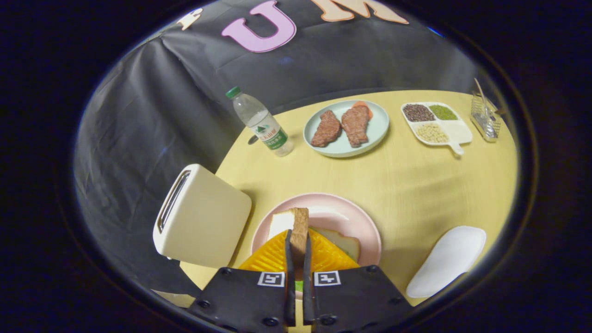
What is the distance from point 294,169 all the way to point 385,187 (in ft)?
0.64

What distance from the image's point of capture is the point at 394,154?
0.24 m

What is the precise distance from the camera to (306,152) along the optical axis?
1.147ft

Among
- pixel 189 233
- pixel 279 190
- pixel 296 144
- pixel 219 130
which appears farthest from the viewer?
pixel 219 130

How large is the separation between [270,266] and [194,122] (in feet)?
2.60

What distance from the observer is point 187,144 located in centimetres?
57.6

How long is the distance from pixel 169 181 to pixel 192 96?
19.10 inches

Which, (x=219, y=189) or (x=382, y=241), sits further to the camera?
(x=219, y=189)

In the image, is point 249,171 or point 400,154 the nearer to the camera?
point 400,154

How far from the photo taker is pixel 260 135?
32.7cm

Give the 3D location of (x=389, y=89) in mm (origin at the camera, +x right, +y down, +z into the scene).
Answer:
(328, -346, 401)

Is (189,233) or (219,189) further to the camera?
(219,189)

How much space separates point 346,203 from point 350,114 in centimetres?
23.9

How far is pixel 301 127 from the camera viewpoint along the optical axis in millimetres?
427

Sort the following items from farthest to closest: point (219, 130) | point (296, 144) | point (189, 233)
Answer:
point (219, 130)
point (296, 144)
point (189, 233)

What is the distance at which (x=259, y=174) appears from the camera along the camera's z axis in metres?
0.38

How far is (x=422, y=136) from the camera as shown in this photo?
0.21 meters

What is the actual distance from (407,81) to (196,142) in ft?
3.15

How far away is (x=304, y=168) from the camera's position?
32.2 cm

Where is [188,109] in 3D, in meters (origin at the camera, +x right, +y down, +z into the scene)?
(-0.545, -0.353, 0.533)

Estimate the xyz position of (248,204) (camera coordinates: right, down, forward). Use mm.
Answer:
(-109, 77, 304)

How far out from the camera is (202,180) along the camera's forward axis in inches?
8.64

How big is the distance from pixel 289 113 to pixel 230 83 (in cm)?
34.7
